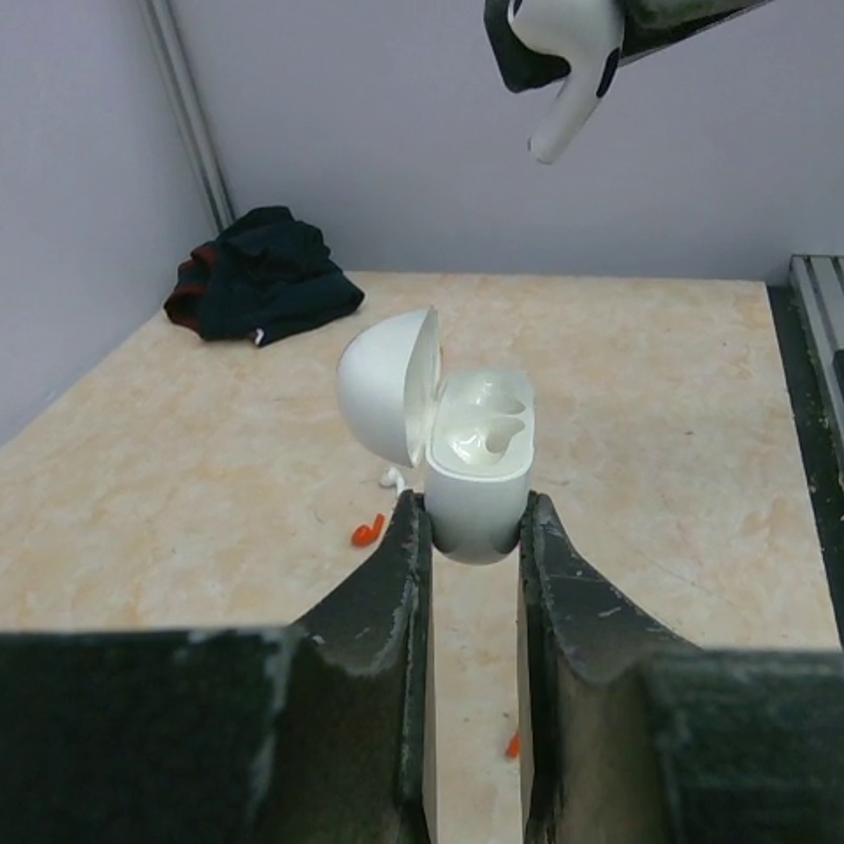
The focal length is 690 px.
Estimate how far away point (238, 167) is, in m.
0.88
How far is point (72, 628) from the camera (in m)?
0.46
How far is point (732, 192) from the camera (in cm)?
76.2
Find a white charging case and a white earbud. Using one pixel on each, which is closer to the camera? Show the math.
White charging case: pixel (463, 422), depth ≈ 12.9 cm
White earbud: pixel (577, 30), depth ≈ 9.9 cm
Depths: 9.9 < 12.9
Closer: white earbud
